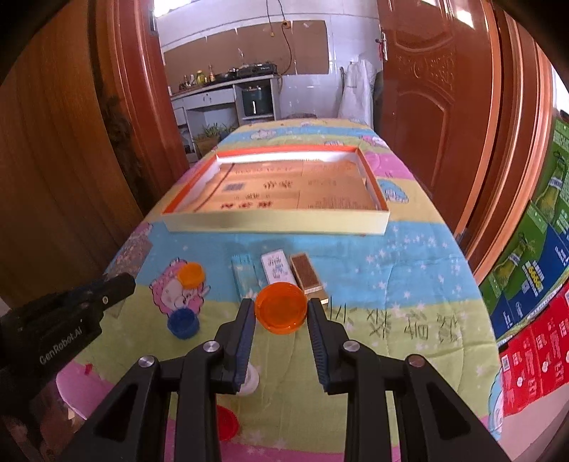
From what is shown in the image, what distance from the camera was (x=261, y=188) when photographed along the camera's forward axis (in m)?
0.342

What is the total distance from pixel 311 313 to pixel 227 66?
99.76 inches

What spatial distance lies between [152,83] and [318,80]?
6.752 ft

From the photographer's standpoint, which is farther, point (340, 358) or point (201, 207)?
point (201, 207)

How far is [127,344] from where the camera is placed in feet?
0.554

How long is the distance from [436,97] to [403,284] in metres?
0.783

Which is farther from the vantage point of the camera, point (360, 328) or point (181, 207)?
point (181, 207)

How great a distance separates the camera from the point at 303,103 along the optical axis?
6.178 feet

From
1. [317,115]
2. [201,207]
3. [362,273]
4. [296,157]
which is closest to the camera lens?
[362,273]

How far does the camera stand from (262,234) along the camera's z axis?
0.268 meters

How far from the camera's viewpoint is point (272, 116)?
1.703 meters

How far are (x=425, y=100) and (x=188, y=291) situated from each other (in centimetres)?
97.2

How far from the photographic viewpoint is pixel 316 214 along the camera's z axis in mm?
240

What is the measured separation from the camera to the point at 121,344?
16.9 centimetres

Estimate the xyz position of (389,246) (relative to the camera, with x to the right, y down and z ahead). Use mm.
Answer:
(125, -2, 234)

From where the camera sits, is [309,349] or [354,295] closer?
[309,349]

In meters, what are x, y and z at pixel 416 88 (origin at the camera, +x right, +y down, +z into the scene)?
(0.556, -0.662, 0.589)

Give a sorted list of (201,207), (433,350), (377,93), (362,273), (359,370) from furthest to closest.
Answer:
1. (377,93)
2. (201,207)
3. (362,273)
4. (433,350)
5. (359,370)

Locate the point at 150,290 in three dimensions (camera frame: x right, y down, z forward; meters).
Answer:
(-0.155, 0.049, 0.220)

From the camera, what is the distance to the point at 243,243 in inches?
10.18

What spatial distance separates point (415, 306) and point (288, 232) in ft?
0.548

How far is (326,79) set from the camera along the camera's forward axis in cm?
169.3

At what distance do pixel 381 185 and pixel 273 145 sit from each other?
1.014ft
